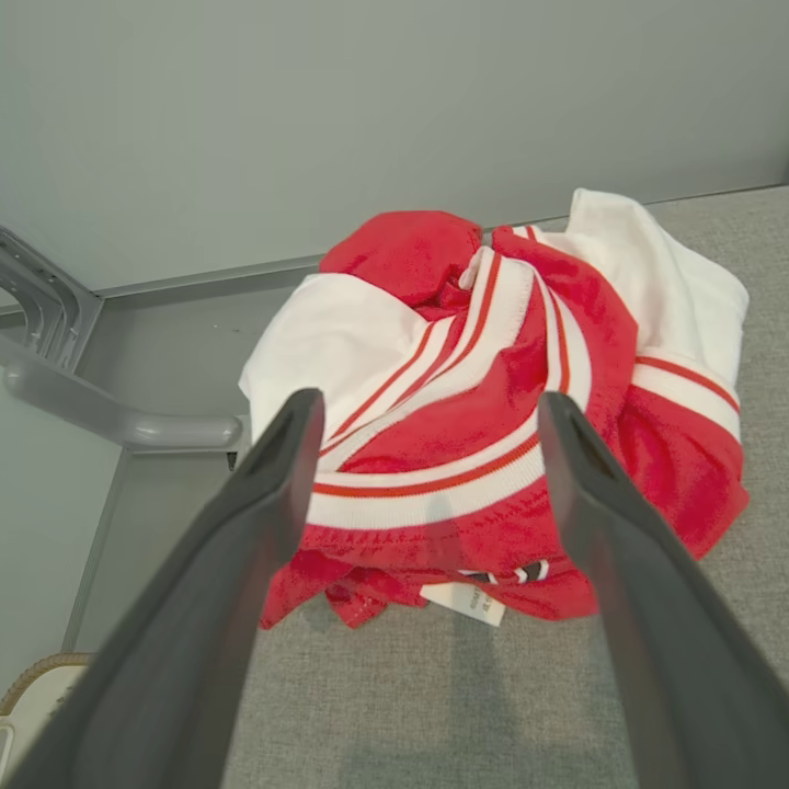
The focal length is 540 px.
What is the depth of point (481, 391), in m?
0.182
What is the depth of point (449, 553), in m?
0.166
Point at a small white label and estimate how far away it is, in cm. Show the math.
Position in the image: (465, 599)
Opposite edges: (427, 585), (504, 614)
Apparent size = sqrt((504 - 427)^2 + (614 - 585)^2) = 82 px
Physical size: about 2.9 cm
Distance from the camera = focal length * physical size / apparent size = 540 * 2.9 / 82 = 19.1 cm
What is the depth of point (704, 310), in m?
0.204
